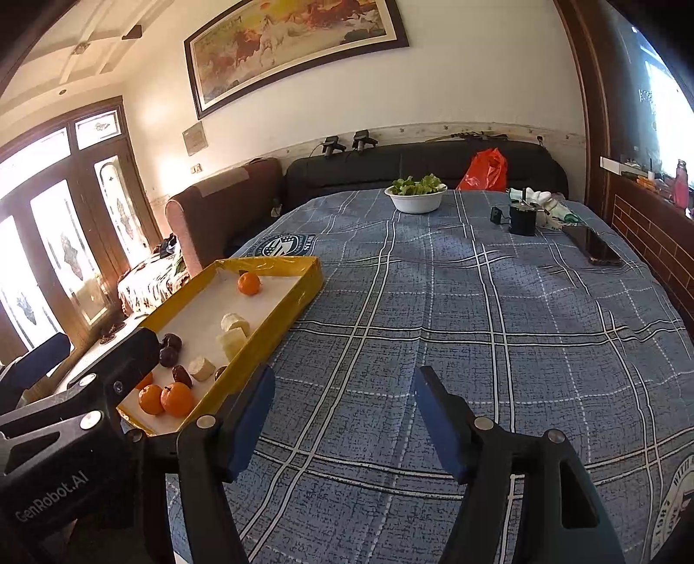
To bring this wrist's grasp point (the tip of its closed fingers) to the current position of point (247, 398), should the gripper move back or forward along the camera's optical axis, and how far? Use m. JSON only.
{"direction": "back", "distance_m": 0.041}

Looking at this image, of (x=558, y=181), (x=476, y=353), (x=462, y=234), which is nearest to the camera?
(x=476, y=353)

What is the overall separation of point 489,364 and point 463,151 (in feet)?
4.964

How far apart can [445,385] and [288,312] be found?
0.195m

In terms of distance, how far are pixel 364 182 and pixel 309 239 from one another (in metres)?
1.176

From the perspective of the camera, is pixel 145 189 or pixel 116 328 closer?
pixel 116 328

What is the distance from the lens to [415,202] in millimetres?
552

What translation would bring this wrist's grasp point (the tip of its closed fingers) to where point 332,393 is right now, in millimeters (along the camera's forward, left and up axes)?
(106, 10, -50)

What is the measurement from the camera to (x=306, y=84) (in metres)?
1.449

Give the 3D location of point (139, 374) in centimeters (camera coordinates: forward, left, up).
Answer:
(8.1, 8.2, -3.0)

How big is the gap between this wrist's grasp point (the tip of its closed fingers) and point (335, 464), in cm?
10.1

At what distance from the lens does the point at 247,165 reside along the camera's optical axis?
1600 millimetres

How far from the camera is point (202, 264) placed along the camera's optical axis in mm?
1388

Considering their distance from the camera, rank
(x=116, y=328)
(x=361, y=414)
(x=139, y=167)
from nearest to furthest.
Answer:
(x=361, y=414)
(x=116, y=328)
(x=139, y=167)

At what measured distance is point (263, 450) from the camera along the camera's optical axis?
0.633 ft

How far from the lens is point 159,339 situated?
1.131 feet

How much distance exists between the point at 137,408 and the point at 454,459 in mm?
344

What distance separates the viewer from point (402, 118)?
4.712 feet

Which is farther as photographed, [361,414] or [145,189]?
[145,189]

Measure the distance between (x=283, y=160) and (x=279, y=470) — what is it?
84.62 inches

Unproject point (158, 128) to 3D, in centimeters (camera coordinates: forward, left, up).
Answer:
(194.7, 204.4, 189.8)

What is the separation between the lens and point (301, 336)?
310 mm

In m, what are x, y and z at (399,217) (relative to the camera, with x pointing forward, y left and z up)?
(0.585, -0.129, 0.191)

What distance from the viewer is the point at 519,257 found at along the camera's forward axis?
1.176 feet

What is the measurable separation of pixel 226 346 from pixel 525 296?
0.366 metres

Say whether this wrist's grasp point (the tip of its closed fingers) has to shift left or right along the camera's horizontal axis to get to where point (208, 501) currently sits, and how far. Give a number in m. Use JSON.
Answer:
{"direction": "left", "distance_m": 0.032}

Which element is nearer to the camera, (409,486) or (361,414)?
(409,486)
